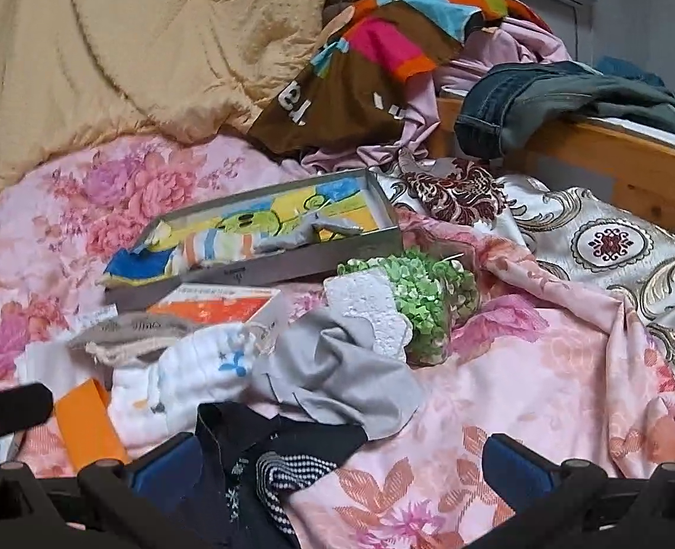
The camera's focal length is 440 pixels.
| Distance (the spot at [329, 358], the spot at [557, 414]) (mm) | 174 |
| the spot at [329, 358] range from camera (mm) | 328 |
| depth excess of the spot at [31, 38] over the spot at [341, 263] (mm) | 315 |
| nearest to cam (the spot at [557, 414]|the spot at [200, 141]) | spot at [557, 414] |
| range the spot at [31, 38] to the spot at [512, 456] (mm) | 1264 |
